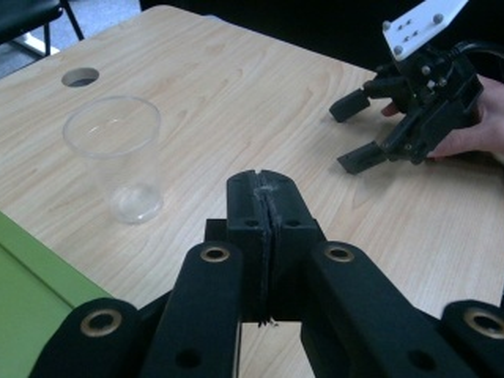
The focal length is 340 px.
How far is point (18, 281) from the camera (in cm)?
13.5
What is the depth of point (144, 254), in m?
0.29
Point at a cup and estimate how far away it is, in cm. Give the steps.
Location: (112, 126)
Edges: (110, 98), (115, 218)
Apparent size = sqrt((115 - 110)^2 + (218 - 98)^2) = 120 px
Actual size ≈ 10.1 cm
Depth = focal length * actual size / apparent size = 340 * 10.1 / 120 = 28.6 cm
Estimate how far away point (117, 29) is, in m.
0.56
